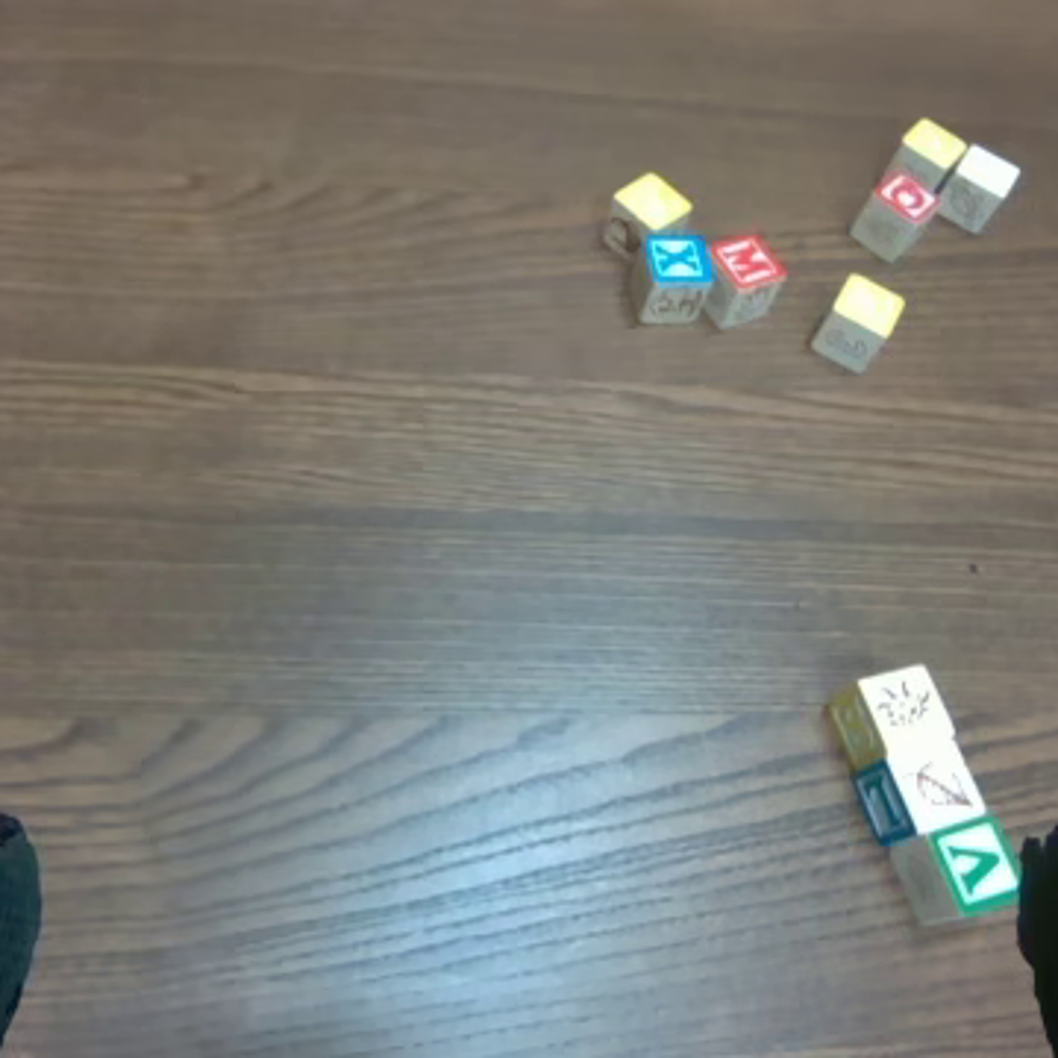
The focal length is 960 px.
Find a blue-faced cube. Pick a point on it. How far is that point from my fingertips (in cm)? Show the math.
Where the fingertips would meet: pixel (511, 869), depth ~ 9.5 cm
Blue-faced cube: pixel (671, 283), depth ~ 45.3 cm
Forward = object depth - fingertip depth = 45.3 - 9.5 = 35.8 cm
Right of the fingertips ~ 7.2 cm
Down from the fingertips ~ -15.1 cm
Straight-line distance = sqrt(forward**2 + right**2 + down**2) = sqrt(35.8**2 + 7.2**2 + (-15.1)**2) = 39.5 cm
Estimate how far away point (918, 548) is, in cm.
43.8
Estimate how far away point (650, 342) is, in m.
0.472
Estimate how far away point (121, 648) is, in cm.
36.3
